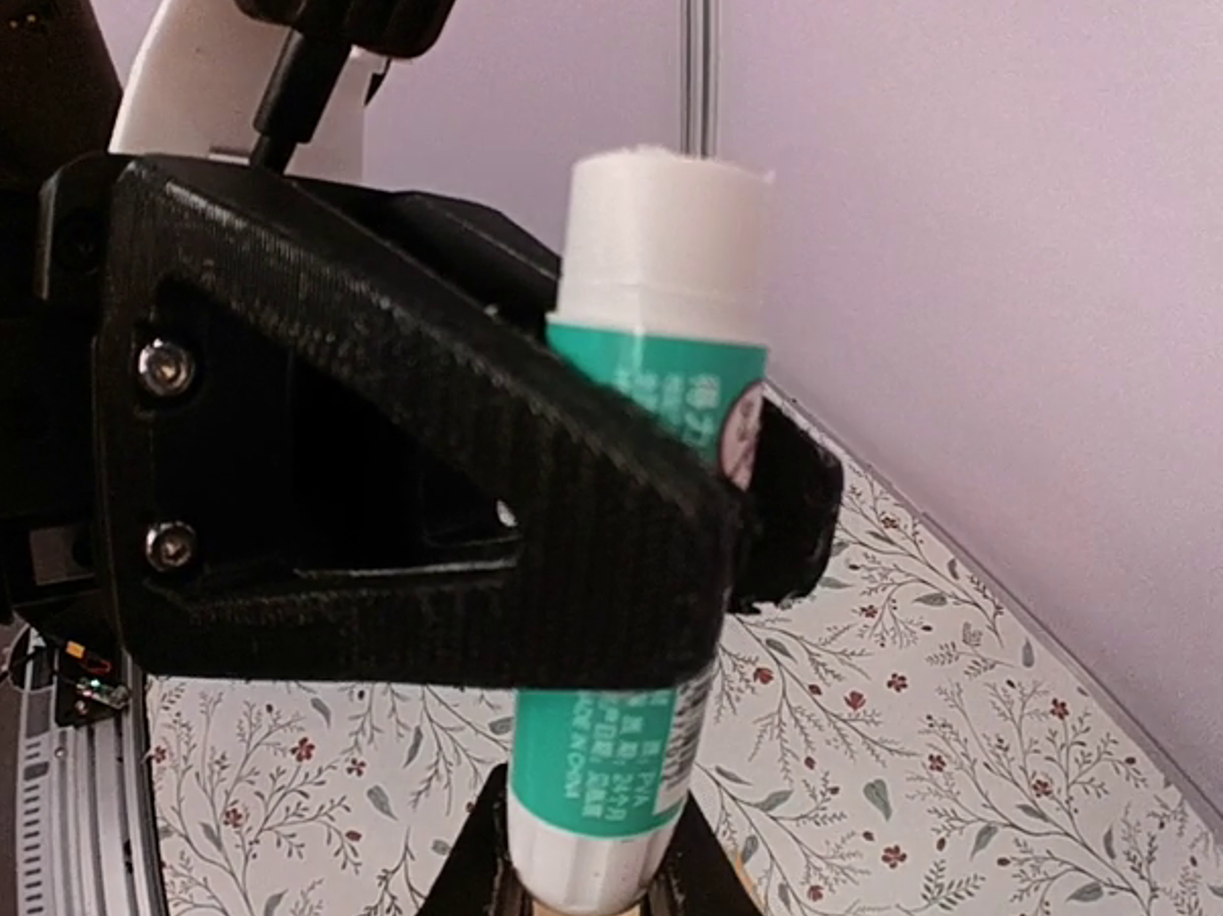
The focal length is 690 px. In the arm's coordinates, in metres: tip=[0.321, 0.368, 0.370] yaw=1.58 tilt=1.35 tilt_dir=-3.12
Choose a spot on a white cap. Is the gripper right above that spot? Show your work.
White cap: pixel (665, 244)
Spot straight below the gripper: (584, 788)
Offset right in the image: about 0.010 m
Offset up in the image: about 0.007 m
Image right, in the arm's axes = (cos(yaw), sin(yaw)) = (cos(1.58), sin(1.58)) = (-0.009, 1.000)
Image up, in the arm's axes = (-sin(yaw), cos(yaw)) = (-1.000, -0.009)
Move = offset right * image right + offset up * image up = 0.010 * (-0.009, 1.000) + 0.007 * (-1.000, -0.009) = (-0.007, 0.010) m
Target = tip + move = (0.321, 0.368) + (-0.007, 0.010) = (0.314, 0.378) m
Length of the move = sqrt((-0.007)^2 + 0.010^2) = 0.012 m
Lined up (within 0.02 m)? 0.012 < 0.02, so yes
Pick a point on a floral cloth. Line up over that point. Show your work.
Floral cloth: pixel (909, 768)
Spot straight below the gripper: (584, 788)
Offset right in the image: about 0.217 m
Offset up in the image: about 0.138 m
Image right, in the arm's axes = (cos(yaw), sin(yaw)) = (cos(1.58), sin(1.58)) = (-0.009, 1.000)
Image up, in the arm's axes = (-sin(yaw), cos(yaw)) = (-1.000, -0.009)
Move = offset right * image right + offset up * image up = 0.217 * (-0.009, 1.000) + 0.138 * (-1.000, -0.009) = (-0.140, 0.216) m
Target = tip + move = (0.321, 0.368) + (-0.140, 0.216) = (0.181, 0.584) m
Length of the move = sqrt((-0.140)^2 + 0.216^2) = 0.257 m
Lined up before the move (within 0.02 m)? 0.257 >= 0.02, so no
